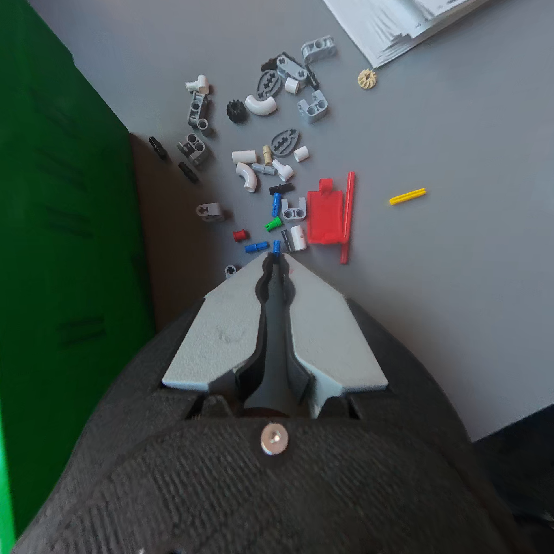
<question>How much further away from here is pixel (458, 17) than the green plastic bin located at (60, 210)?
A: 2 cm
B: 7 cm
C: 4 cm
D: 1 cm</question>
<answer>B</answer>
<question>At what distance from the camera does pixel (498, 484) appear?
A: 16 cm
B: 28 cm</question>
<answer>B</answer>
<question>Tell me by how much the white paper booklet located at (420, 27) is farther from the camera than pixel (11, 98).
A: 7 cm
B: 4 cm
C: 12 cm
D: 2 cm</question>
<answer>A</answer>
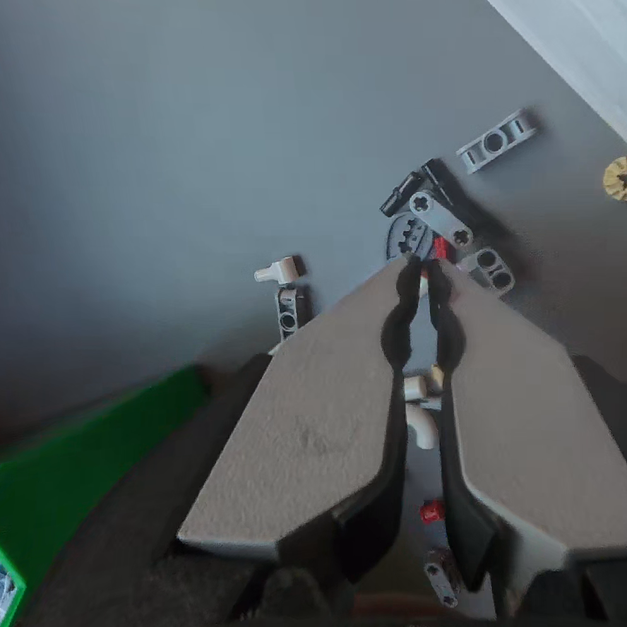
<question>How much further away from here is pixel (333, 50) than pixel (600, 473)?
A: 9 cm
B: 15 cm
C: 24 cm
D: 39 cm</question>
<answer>A</answer>
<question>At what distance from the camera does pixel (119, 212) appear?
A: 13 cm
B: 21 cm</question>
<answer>B</answer>
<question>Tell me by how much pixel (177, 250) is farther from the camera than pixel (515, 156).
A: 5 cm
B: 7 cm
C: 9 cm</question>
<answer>B</answer>
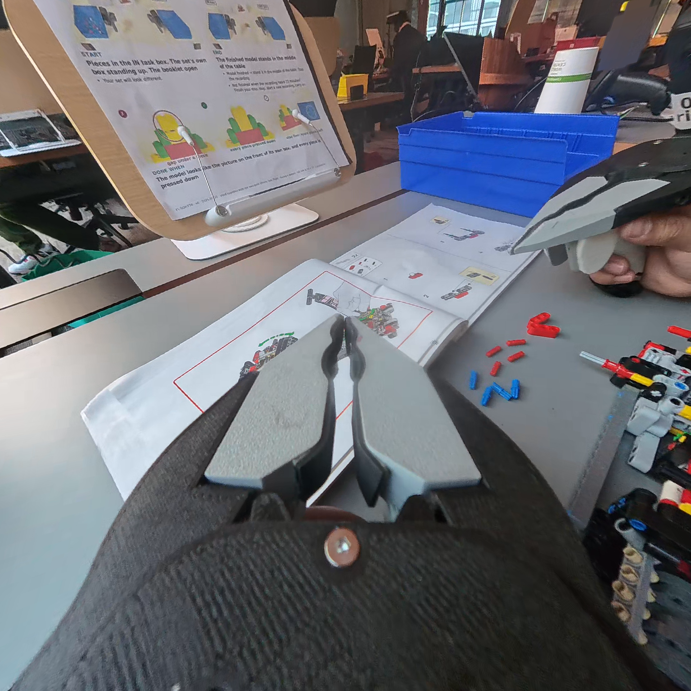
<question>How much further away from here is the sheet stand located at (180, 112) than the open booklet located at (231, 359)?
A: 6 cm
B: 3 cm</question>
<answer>A</answer>
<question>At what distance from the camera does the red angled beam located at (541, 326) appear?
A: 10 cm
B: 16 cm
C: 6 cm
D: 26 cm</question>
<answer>D</answer>
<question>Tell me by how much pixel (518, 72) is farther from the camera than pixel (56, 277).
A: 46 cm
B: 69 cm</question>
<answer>A</answer>
